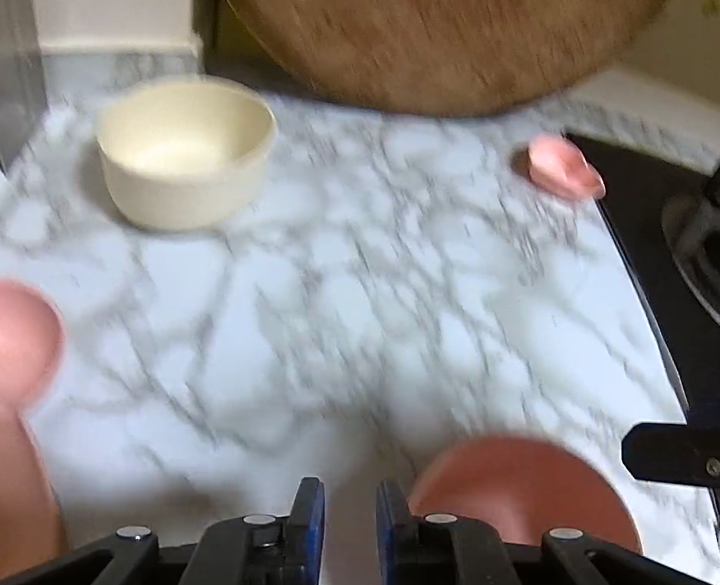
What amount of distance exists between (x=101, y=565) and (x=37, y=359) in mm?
181

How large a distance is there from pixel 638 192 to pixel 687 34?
249 mm

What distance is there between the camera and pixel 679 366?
14.70 inches

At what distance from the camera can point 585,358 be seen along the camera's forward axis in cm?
36.5

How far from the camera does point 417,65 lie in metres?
0.459

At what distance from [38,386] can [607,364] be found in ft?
1.121

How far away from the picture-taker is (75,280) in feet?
1.045

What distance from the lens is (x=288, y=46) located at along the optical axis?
42.4cm

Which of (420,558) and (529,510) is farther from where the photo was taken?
(529,510)

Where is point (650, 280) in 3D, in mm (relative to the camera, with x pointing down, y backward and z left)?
(-15, -431, -239)

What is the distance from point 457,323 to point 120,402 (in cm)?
20.7

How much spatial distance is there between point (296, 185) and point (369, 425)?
0.194m

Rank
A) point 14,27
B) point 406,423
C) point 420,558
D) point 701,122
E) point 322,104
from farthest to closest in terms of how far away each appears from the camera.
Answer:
point 701,122, point 322,104, point 14,27, point 406,423, point 420,558

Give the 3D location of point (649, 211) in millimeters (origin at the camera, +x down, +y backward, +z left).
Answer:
(-83, -498, -275)

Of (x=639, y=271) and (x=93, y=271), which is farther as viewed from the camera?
(x=639, y=271)

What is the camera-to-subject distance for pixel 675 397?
362 mm

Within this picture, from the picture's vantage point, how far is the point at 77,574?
7.5cm

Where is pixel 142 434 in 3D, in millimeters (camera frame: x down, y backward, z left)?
(69, -267, 109)

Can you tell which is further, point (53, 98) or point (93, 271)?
point (53, 98)

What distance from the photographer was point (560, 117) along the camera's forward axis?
58.6 centimetres

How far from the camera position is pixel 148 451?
262 millimetres

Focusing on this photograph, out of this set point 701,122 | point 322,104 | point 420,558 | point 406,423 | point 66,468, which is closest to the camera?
point 420,558

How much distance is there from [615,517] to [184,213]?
28.7 centimetres
